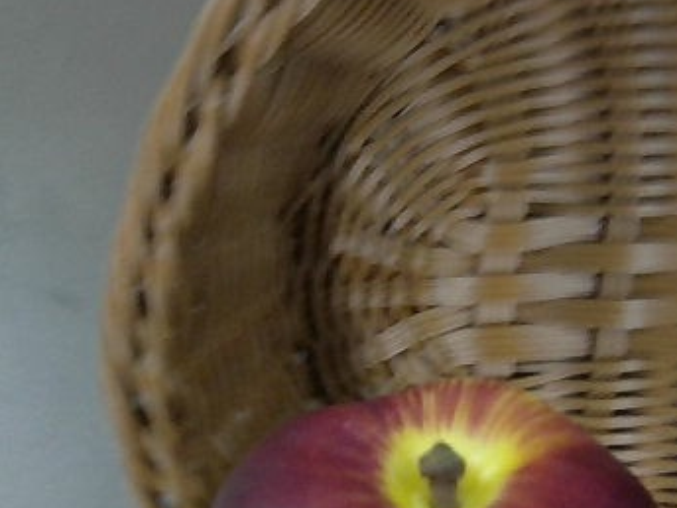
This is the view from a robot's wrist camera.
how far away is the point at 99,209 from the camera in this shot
Somewhere near 26.8 centimetres.
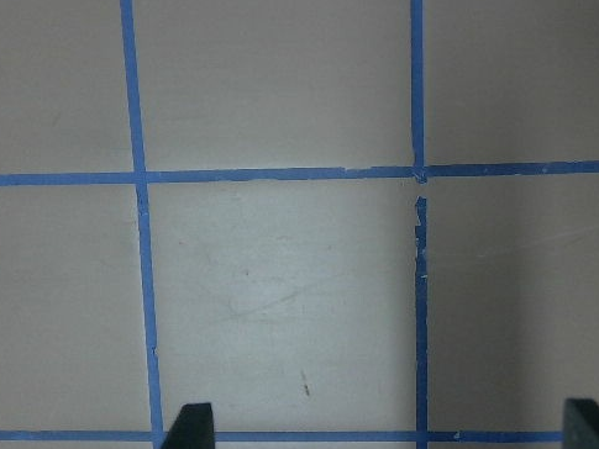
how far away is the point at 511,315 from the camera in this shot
Somewhere near 48.5 centimetres.
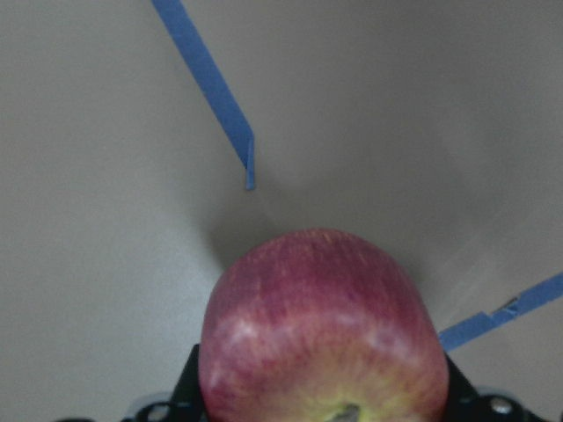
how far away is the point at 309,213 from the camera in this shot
Somewhere near 16.8 centimetres.
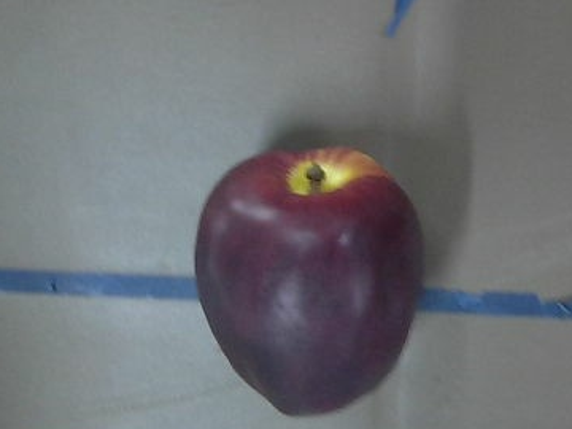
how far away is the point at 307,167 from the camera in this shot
Somewhere near 23.9 centimetres.
